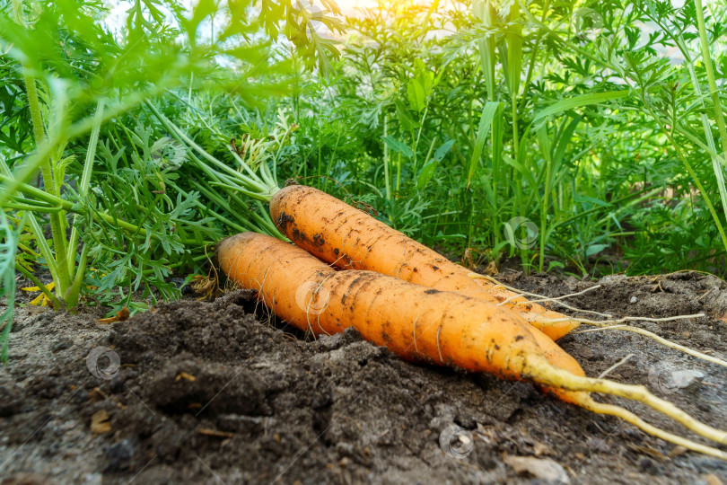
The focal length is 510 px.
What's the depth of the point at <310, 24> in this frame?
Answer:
11.0 in
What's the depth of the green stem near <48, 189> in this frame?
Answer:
9.5 in
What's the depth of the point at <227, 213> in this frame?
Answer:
14.1 in
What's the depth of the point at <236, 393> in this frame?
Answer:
6.5 in
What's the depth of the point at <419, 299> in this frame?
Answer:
8.9 in
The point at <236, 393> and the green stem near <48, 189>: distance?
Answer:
6.0 in
